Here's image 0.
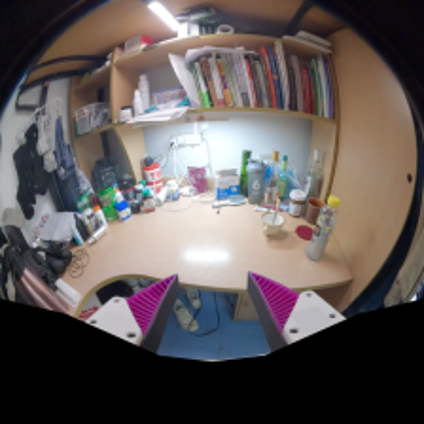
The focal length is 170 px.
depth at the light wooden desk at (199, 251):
0.588 metres
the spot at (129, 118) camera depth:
0.634 metres
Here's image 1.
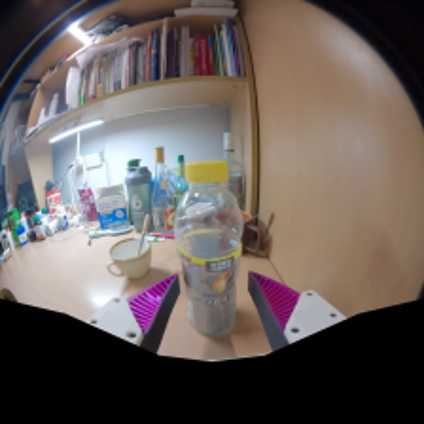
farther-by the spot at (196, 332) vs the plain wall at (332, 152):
0.039 metres
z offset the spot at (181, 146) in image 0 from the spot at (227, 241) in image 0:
0.399 metres
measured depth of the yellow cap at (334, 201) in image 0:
0.382 metres
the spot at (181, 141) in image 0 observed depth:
0.996 metres
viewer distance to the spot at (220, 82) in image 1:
0.358 metres
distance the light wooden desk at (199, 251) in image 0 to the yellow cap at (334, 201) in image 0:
0.480 metres
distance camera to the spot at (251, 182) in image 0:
0.786 metres
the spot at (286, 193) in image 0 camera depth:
0.830 metres
